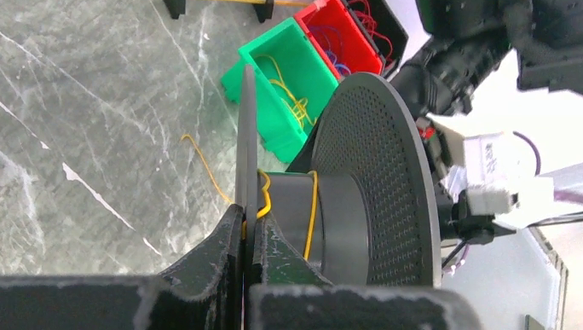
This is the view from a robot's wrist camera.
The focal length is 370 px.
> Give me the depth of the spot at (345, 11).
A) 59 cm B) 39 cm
A)
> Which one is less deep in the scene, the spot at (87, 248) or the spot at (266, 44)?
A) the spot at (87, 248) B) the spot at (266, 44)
A)
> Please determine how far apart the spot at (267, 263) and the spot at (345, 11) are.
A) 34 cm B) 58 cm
B)
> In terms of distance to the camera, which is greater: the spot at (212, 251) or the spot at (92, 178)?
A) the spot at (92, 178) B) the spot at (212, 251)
A)
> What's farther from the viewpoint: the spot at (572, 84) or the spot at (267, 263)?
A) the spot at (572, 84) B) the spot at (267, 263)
A)
